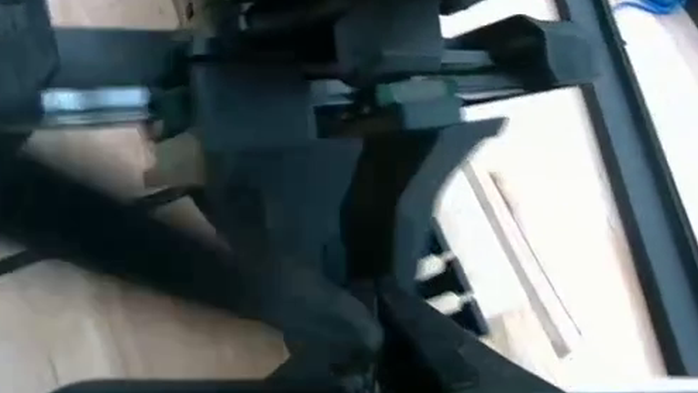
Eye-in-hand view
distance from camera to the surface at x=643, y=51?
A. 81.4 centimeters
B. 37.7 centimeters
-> B
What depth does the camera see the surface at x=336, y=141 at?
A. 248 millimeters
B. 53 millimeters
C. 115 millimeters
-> C
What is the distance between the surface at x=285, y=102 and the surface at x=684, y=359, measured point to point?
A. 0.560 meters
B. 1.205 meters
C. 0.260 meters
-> C
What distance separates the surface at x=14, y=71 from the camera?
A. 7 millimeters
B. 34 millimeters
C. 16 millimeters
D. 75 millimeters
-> D
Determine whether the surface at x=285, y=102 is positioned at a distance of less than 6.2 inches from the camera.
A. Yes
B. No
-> A
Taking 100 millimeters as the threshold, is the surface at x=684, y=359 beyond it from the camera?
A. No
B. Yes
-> B
